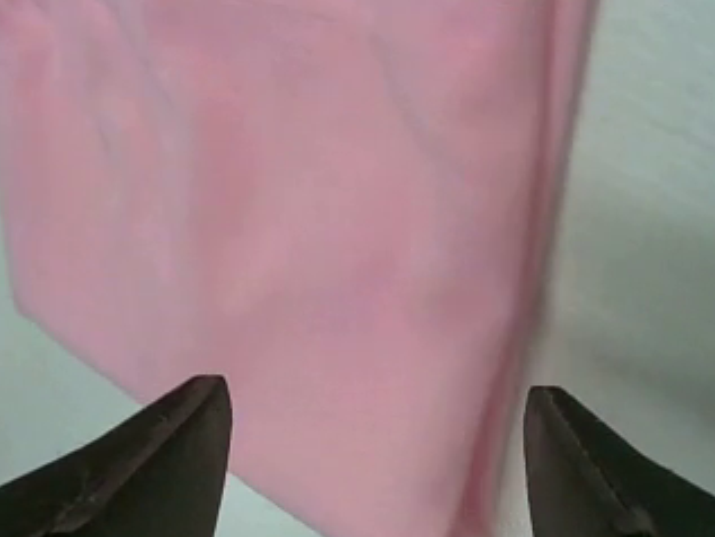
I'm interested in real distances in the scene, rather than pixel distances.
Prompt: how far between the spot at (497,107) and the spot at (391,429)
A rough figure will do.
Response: About 11 cm

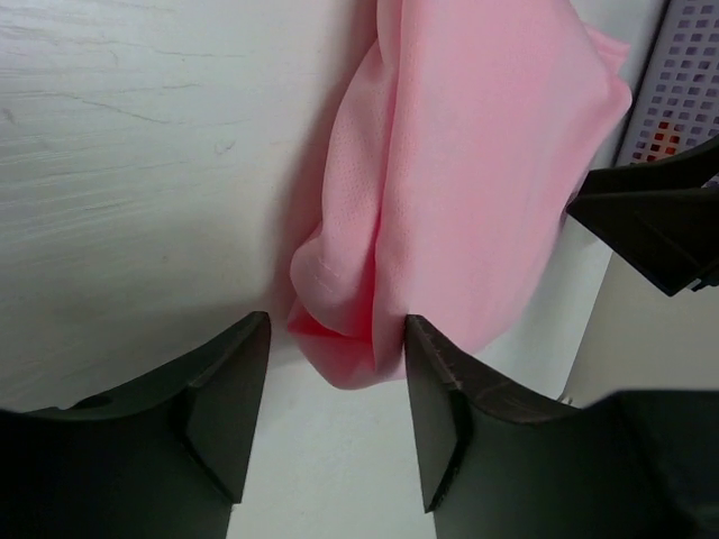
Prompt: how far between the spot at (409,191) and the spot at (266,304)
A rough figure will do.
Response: About 7 cm

